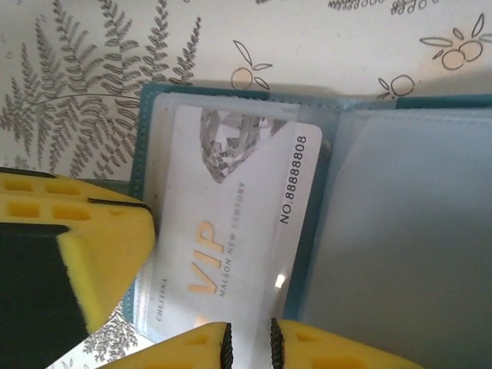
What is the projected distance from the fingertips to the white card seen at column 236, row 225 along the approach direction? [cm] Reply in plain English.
About 2.5 cm, forward only.
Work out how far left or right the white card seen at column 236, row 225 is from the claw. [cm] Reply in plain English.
Maybe 0.4 cm left.
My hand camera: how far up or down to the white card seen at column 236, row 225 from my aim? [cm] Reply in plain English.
A correction of 2.1 cm up.
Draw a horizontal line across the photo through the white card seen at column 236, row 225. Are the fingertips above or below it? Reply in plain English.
In the photo, the fingertips are below the white card seen at column 236, row 225.
